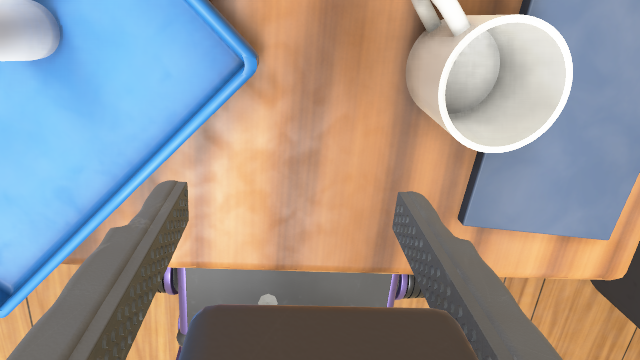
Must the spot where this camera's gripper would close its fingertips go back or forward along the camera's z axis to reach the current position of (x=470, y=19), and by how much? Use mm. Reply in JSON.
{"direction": "forward", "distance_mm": 93}

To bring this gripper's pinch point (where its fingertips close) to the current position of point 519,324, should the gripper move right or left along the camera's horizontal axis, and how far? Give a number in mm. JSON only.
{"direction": "right", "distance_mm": 56}

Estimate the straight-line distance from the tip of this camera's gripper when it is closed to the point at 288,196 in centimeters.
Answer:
19.0

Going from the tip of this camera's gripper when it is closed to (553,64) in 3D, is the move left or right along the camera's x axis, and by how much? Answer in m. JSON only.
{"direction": "right", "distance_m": 0.151}

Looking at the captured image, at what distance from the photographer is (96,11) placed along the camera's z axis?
28.7 centimetres

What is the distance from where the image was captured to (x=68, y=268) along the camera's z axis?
120.5 cm

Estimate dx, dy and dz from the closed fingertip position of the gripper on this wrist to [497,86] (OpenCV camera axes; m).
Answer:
(0.145, -0.081, 0.155)

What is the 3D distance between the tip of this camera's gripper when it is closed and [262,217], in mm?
200

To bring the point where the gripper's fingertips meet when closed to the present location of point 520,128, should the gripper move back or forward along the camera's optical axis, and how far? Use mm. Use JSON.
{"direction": "forward", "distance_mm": 105}

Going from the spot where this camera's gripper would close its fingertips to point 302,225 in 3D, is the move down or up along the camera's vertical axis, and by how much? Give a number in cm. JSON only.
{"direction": "down", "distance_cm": 2.9}

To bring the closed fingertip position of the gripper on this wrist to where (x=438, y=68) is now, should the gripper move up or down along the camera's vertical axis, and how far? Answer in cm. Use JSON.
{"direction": "up", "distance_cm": 7.6}

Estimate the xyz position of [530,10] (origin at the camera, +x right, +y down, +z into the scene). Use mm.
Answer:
(149, -120, 302)

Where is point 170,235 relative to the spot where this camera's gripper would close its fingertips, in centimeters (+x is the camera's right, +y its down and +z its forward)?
(-3.7, 0.8, -3.2)

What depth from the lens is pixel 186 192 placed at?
15.7 centimetres

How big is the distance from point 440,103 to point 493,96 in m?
0.098

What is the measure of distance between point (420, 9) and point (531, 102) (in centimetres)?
9.6

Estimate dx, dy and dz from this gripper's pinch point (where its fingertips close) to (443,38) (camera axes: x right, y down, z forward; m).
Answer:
(0.087, -0.098, 0.096)

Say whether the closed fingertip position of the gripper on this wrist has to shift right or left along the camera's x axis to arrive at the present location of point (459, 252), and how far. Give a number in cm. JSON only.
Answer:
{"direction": "right", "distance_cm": 5.2}

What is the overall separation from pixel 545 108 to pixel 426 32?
9.7 cm

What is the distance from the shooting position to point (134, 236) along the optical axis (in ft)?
0.392
